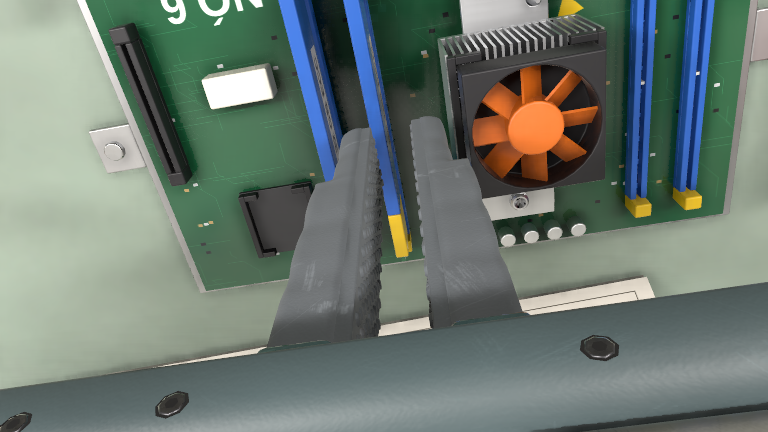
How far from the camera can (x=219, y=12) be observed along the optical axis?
0.782 ft

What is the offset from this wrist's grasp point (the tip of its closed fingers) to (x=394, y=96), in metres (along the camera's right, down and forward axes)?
(0.000, -0.032, 0.049)

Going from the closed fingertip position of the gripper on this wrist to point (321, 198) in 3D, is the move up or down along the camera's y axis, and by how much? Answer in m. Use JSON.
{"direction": "down", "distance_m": 0.019}

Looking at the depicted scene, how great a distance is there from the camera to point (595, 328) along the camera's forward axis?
0.07m

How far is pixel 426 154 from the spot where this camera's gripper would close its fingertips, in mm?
42

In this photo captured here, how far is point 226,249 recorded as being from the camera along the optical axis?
0.974ft

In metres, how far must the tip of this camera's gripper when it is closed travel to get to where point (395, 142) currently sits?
0.06

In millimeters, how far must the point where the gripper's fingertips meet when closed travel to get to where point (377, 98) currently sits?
29

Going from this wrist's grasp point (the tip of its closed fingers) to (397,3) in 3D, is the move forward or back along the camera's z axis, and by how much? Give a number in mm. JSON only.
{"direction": "forward", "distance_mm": 29}

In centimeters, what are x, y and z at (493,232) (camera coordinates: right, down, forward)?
(2.4, 0.4, 12.1)

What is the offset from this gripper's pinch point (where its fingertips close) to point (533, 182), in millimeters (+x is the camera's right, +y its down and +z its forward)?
(54, 11, 7)

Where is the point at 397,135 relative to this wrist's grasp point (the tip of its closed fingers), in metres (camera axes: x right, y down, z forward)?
(0.002, -0.015, 0.058)

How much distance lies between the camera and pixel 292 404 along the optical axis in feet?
0.23

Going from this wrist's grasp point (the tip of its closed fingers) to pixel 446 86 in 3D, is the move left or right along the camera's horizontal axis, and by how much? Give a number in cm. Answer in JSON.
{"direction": "right", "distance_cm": 2.0}

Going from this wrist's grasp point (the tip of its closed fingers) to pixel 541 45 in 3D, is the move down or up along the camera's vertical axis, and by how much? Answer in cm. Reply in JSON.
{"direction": "up", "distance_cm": 3.9}

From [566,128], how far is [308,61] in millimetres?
105

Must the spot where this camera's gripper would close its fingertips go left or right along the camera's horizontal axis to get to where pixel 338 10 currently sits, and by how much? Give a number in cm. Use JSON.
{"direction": "left", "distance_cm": 2.5}

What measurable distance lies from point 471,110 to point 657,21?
0.11 meters

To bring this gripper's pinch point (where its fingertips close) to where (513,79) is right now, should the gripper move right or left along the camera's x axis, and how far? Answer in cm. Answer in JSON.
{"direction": "right", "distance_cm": 4.4}

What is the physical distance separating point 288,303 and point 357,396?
0.142 feet
